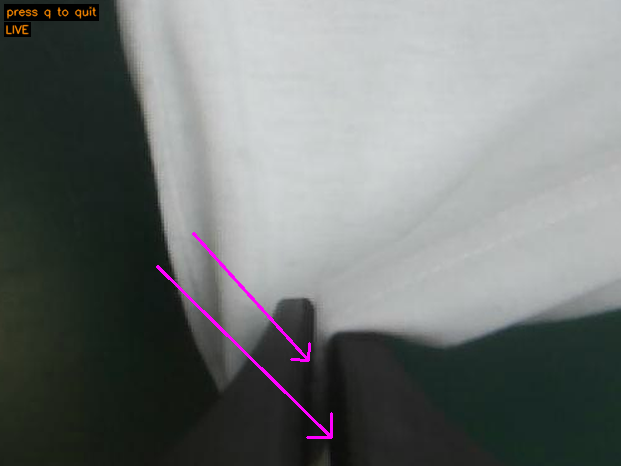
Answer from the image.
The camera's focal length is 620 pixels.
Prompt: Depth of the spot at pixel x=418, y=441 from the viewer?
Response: approx. 7.4 centimetres

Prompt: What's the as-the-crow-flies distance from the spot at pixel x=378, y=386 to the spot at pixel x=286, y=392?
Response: approx. 1.3 centimetres

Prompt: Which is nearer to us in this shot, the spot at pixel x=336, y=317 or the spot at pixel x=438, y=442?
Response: the spot at pixel x=438, y=442

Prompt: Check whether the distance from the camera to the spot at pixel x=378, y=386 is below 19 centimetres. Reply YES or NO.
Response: YES

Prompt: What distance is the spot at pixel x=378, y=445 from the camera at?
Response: approx. 7.3 centimetres

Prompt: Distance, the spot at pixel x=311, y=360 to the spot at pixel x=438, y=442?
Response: approx. 3.4 centimetres

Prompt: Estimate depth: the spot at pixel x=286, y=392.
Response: approx. 8.6 centimetres

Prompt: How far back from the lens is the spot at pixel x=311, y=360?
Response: approx. 10.4 centimetres

